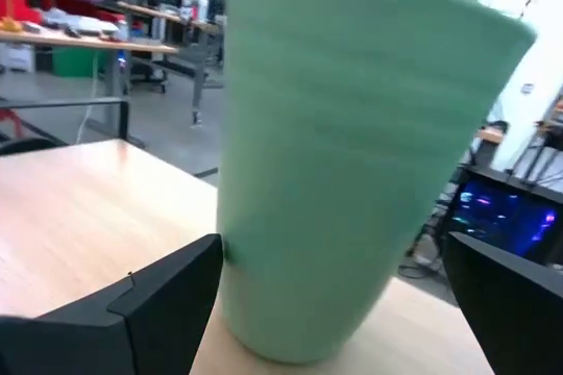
(1) Teleop question: on the wrist feed, do I drive up or down to aim at the green cup at pixel 341,178?
Solution: up
(2) How far does the camera sit from the green cup at pixel 341,178?
Solution: 7.9 cm
